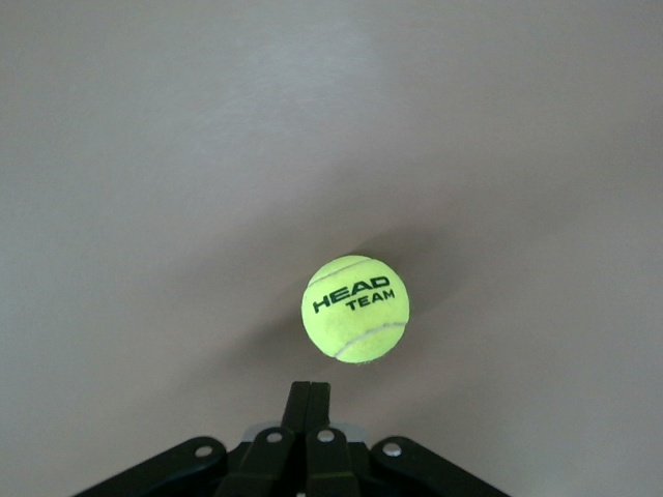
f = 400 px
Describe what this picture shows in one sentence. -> A yellow-green HEAD TEAM tennis ball rests on a plain greyish surface in front of a closed black gripper.
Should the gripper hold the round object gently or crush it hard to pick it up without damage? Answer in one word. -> Gently
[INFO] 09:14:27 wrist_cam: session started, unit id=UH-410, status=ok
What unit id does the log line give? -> Unit id UH-410
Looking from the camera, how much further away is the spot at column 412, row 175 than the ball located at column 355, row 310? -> 0.040 meters
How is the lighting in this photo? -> The lighting is rather dim, with soft shadows on the surface.
